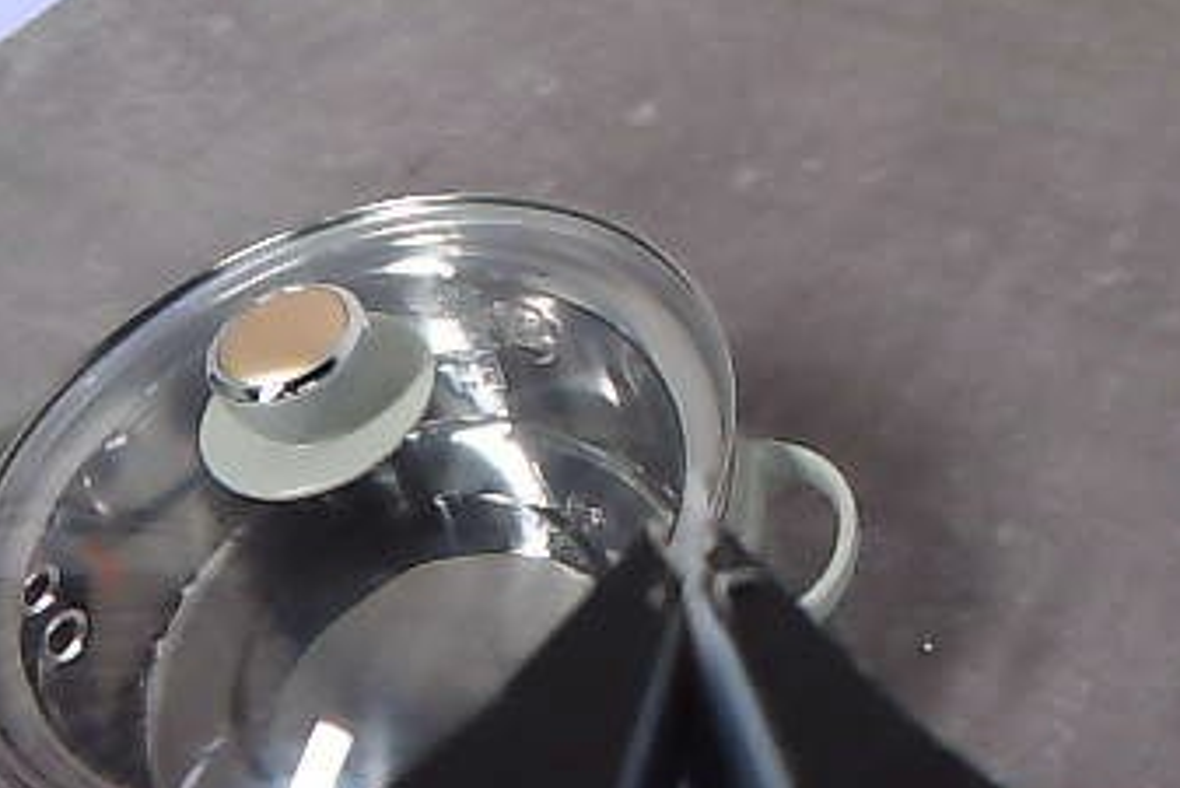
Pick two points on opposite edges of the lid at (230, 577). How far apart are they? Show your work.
Physical size ~ 23.6 cm
Edge pixels: (5, 769), (632, 236)
Apparent size = sqrt((632 - 5)**2 + (769 - 236)**2) = 823 px
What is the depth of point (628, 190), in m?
0.764
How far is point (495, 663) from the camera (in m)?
0.563
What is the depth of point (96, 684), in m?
0.498
